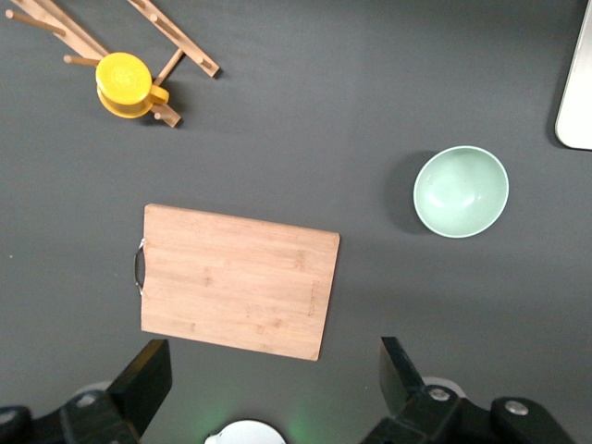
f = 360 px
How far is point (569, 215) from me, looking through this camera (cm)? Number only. 56.3
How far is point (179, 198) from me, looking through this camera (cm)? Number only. 60.4
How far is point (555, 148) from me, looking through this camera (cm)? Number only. 54.2
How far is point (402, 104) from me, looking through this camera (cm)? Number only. 54.4
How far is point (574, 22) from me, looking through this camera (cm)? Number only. 50.2
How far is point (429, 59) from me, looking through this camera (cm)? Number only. 52.7
